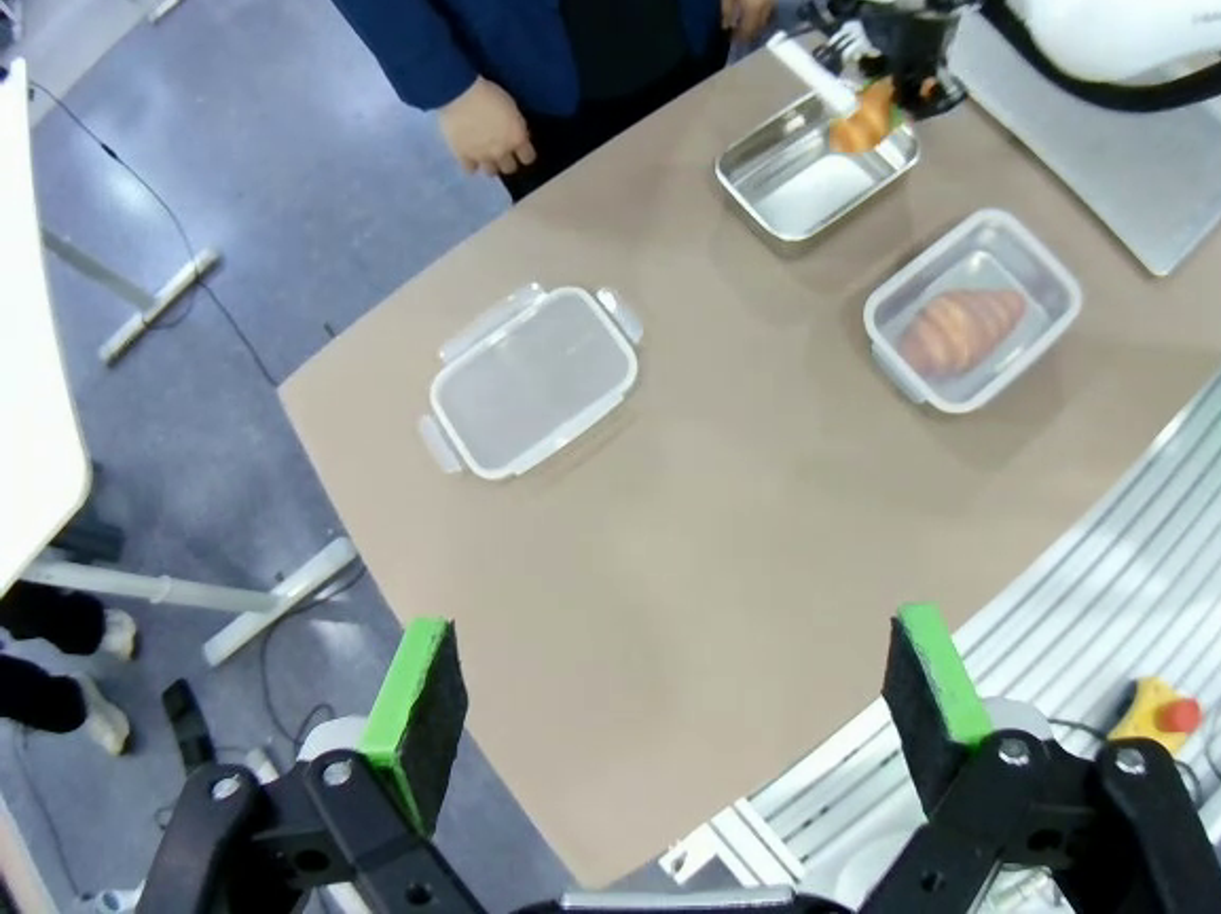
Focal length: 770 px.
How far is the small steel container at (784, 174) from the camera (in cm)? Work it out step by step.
True size ≈ 12.0 cm
Edges: (783, 113), (854, 208)
Size in pixels = √((854 - 783)² + (208 - 113)²) = 119 px
Distance = focal length × true size / size in pixels = 770 × 12.0 / 119 = 77.6 cm
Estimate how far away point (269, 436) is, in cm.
173.6
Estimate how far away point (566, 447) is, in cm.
69.9
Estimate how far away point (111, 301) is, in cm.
192.7
